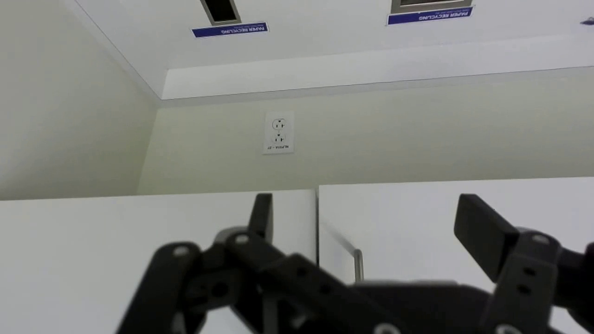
From the look of it, the wall outlet located at (x=279, y=132) is 0.82 m from the camera.
Measured from the camera, the surface at (x=420, y=167) is 0.74 m away.
The segment joining the surface at (x=5, y=253) and the wall outlet located at (x=279, y=132) has a length of 0.55 m.
